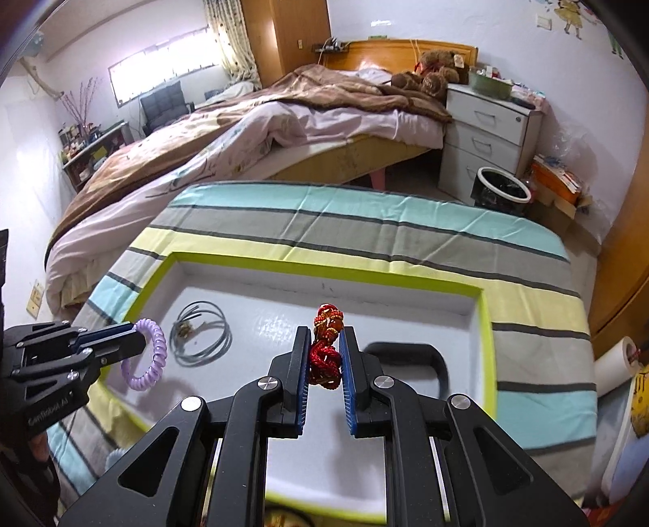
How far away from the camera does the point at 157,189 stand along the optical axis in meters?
0.52

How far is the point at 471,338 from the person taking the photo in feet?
0.51

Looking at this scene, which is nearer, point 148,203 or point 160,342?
point 160,342

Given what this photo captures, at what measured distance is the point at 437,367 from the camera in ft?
0.46

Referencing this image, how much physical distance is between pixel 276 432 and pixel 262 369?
0.11 meters

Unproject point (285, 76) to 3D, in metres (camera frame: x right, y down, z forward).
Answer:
(-0.310, -1.652, 1.614)

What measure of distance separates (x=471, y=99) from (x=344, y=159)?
0.64 m

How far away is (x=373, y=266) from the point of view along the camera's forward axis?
21.8cm

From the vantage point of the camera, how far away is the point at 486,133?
2.523 feet

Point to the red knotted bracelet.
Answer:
(327, 345)

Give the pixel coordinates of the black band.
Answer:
(410, 357)

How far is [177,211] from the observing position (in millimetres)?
336

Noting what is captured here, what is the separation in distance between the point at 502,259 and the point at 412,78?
122.6cm

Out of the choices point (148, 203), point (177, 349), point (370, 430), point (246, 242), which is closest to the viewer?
point (370, 430)

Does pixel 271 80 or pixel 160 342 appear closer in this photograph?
pixel 160 342

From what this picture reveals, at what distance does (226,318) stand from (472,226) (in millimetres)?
264

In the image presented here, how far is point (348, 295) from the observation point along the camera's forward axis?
19.2cm

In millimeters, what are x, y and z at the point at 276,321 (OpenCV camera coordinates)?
(-36, 38, 190)

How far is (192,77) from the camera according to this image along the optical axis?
5.764 feet
